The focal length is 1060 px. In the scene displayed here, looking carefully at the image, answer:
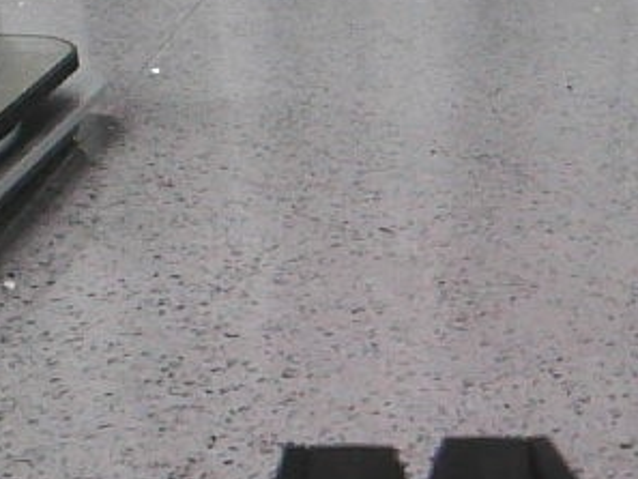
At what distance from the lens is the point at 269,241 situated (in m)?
0.354

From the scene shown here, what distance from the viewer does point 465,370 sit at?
285 millimetres

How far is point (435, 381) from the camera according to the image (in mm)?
281

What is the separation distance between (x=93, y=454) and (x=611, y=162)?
0.787ft

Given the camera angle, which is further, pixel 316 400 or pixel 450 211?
pixel 450 211

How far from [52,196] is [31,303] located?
75 mm

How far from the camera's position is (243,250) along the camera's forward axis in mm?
348

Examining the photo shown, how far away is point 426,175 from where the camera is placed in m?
0.401

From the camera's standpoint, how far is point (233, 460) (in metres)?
0.254

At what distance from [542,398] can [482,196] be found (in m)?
0.124

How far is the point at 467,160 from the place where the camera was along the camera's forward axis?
1.354 feet

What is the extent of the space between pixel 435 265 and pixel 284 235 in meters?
0.054

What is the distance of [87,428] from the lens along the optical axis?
0.876 feet

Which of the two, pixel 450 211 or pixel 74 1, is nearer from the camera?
pixel 450 211

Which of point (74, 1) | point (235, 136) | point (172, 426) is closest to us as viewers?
point (172, 426)

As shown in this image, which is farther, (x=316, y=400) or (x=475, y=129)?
(x=475, y=129)

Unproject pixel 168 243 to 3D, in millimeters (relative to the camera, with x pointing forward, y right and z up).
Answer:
(354, -49, -1)

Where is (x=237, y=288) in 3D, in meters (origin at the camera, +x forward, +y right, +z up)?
(0.327, -0.025, -0.015)

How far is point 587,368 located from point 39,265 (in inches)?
6.81

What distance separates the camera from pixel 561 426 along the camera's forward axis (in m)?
0.262

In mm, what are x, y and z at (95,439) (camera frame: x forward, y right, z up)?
(263, -54, -49)

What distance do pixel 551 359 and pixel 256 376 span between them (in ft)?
0.265

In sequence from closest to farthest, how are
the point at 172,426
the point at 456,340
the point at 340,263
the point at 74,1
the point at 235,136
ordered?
the point at 172,426, the point at 456,340, the point at 340,263, the point at 235,136, the point at 74,1
